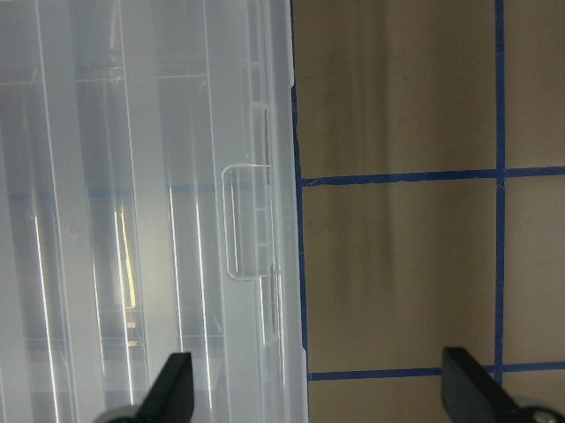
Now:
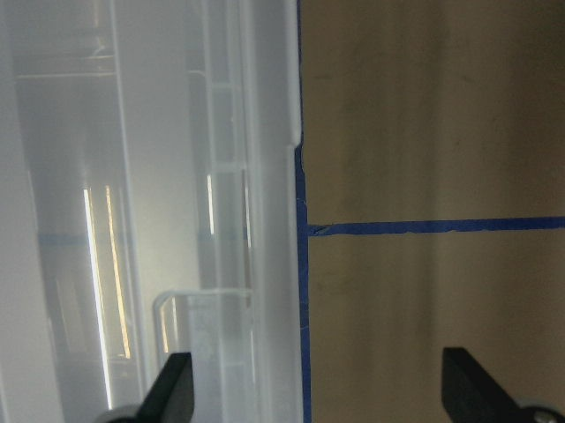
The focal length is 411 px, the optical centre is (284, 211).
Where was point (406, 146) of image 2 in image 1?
[367, 123]
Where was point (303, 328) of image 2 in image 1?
[299, 253]
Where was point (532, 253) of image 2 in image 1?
[457, 196]
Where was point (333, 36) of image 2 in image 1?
[315, 51]
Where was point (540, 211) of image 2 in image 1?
[461, 166]
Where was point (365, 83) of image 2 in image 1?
[337, 81]
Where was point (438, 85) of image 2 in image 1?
[386, 81]
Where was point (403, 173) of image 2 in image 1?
[365, 141]
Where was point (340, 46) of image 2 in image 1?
[320, 57]
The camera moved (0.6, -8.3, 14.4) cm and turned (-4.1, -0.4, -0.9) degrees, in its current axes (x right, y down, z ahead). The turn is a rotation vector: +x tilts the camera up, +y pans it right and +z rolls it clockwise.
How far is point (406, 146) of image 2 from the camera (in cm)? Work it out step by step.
In image 1: (367, 123)
Lens distortion: small
Corrected for the turn = (367, 123) rotated by (4.1, 0.4, 0.9) degrees = (373, 93)
Parallax in y = 93 - 146 = -53 px
Pixels from centre = 93 - 211 = -118 px
Depth = (focal length × move down - pixels from centre × move ahead) / parallax = (411 × (-8.3) - (-118) × 14.4) / (-53) = (-3411.3 - (-1699.2)) / (-53) = -1712.1 / (-53) = 32.3 cm
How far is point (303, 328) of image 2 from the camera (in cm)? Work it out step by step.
In image 1: (299, 253)
Lens distortion: small
Corrected for the turn = (299, 253) rotated by (4.1, 0.4, 0.9) degrees = (301, 224)
Parallax in y = 224 - 328 = -104 px
Pixels from centre = 224 - 211 = 13 px
Depth = (focal length × move down - pixels from centre × move ahead) / parallax = (411 × (-8.3) - 13 × 14.4) / (-104) = (-3411.3 - 187.2) / (-104) = -3598.5 / (-104) = 34.6 cm
